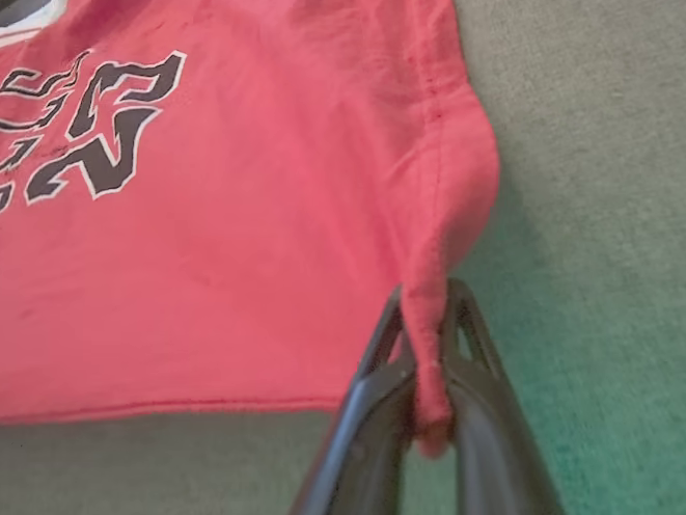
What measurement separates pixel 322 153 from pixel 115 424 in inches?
4.49

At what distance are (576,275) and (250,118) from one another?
13.5 cm

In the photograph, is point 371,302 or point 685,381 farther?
point 371,302

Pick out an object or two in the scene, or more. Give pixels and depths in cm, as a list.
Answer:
- red hem [434,185]: 13.2 cm

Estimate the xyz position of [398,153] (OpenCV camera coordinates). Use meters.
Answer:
(0.016, -0.030, 0.147)

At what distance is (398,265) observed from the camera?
0.13 m

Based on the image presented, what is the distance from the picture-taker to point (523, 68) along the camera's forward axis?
164 millimetres

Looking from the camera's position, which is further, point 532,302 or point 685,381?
point 532,302

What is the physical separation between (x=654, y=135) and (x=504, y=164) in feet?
0.14

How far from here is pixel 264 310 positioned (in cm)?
16.1

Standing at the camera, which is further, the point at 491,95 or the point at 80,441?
the point at 80,441

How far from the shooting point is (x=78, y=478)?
18.4cm

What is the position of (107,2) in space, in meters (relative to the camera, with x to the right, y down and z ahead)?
(-0.134, -0.147, 0.314)

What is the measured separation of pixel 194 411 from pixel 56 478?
0.06 meters

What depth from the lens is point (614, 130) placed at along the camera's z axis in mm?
139

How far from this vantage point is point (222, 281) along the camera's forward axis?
6.87 inches

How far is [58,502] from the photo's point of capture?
184 mm

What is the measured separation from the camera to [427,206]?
12.7 centimetres
